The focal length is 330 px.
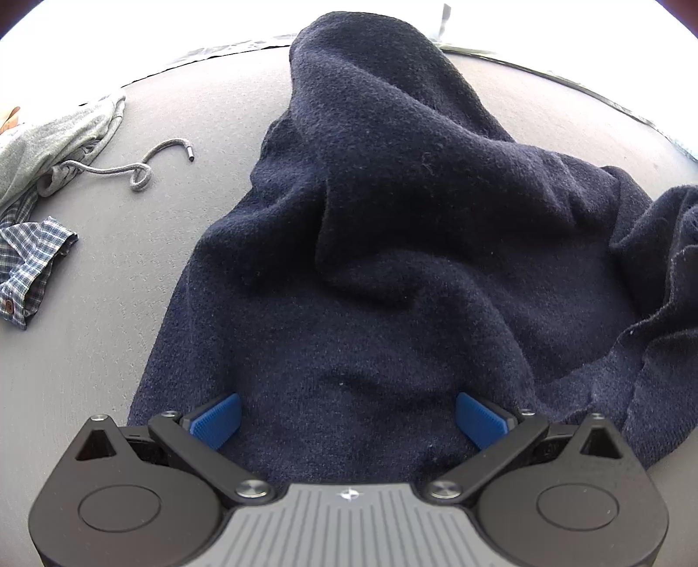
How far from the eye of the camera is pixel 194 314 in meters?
0.141

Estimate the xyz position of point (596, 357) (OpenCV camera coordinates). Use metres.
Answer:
(0.143, 0.023, 0.147)

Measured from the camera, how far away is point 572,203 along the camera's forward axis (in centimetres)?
15.7

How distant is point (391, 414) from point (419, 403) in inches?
0.53

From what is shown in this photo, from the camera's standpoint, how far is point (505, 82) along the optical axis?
12.88 inches

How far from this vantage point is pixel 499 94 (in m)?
0.304

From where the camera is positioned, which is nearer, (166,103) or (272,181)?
(272,181)

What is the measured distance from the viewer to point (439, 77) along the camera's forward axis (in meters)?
0.150

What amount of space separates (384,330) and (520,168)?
0.360 ft

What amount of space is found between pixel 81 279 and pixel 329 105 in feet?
0.714

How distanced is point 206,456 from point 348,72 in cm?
17.4

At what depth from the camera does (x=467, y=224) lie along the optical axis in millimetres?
144

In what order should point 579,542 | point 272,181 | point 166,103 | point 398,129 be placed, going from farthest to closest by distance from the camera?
1. point 166,103
2. point 272,181
3. point 398,129
4. point 579,542

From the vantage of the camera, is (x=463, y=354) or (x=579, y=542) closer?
(x=579, y=542)

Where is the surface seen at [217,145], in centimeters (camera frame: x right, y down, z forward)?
(-11.7, -15.6, 24.8)

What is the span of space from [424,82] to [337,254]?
0.383 ft

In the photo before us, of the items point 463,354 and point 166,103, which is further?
point 166,103

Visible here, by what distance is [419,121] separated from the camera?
12.6 cm

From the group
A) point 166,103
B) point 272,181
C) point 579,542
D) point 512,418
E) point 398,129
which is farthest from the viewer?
point 166,103

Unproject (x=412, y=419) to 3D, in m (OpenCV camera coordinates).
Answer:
(0.028, 0.045, 0.136)

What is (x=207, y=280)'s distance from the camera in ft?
0.478

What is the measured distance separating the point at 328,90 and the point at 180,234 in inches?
5.48

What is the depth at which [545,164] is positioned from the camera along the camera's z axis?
154mm
